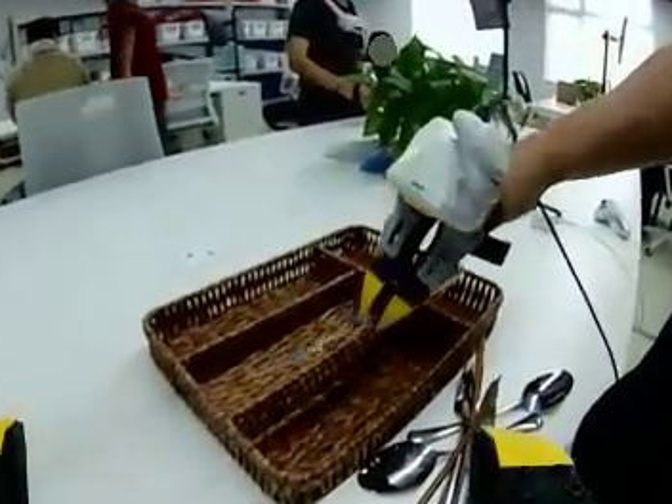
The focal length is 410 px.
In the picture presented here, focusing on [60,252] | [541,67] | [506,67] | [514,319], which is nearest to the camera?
[514,319]

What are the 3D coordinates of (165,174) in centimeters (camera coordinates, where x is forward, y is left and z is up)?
(94.2, 42.9, 19.7)

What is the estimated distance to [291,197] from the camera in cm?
82.2

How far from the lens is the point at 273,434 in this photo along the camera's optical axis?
0.328 metres

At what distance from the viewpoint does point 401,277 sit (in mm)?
349

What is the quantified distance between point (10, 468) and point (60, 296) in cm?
51.3

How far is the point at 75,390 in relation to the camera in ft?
1.103

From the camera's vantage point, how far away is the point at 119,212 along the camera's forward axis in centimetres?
73.3

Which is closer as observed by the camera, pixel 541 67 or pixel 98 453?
pixel 98 453

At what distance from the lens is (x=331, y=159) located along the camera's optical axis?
1.086m

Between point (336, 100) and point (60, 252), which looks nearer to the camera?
point (60, 252)

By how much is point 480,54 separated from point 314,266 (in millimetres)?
5195

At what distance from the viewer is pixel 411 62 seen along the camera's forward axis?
83.6 centimetres

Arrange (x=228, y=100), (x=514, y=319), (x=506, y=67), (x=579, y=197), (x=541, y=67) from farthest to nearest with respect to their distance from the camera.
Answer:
(x=541, y=67)
(x=228, y=100)
(x=506, y=67)
(x=579, y=197)
(x=514, y=319)

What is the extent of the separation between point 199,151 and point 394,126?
2.020 ft

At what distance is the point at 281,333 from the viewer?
0.437 meters

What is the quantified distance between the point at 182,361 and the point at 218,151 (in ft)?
3.000

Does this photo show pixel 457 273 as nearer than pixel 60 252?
Yes

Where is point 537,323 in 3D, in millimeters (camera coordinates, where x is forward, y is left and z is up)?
(488, -274, -95)

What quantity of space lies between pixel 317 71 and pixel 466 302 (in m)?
1.255

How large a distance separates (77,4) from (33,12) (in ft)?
1.788

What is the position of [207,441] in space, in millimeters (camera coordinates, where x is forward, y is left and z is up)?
(316, 107, -170)

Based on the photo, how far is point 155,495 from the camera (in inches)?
10.14
